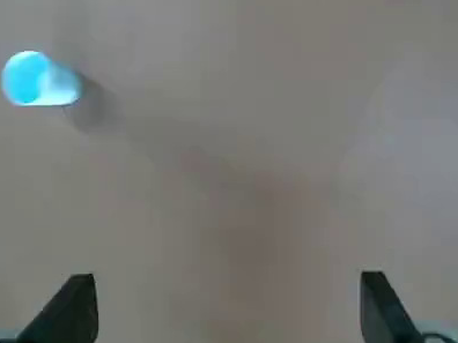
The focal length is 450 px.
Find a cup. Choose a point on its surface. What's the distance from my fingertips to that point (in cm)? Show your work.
Where the fingertips would meet: at (232, 275), depth ≈ 15.6 cm
Cup: at (36, 82), depth ≈ 64.2 cm
Forward = object depth − fingertip depth = 64.2 − 15.6 = 48.6 cm
Right of the fingertips ≈ -30.9 cm
Down from the fingertips ≈ -10.7 cm
Total distance = √(forward² + right² + down²) = √(48.6² + (-30.9)² + (-10.7)²) = 58.6 cm
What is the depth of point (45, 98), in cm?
63.3
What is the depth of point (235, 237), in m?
0.62
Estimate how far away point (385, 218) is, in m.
0.57
